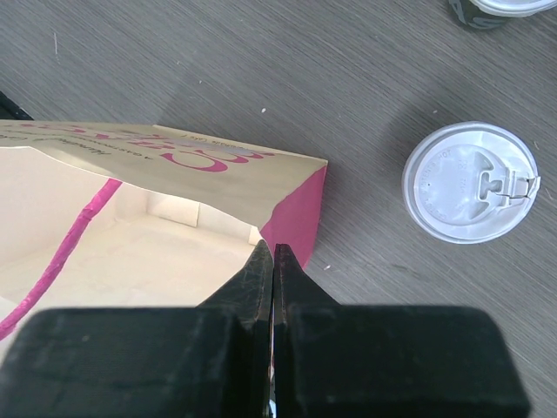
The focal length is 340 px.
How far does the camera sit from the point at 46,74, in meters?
0.426m.
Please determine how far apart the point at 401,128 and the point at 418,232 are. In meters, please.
0.107m.
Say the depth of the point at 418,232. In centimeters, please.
35.2cm.
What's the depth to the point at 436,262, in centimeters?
35.3cm.
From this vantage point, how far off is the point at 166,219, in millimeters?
404mm.
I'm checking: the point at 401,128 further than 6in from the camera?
Yes.
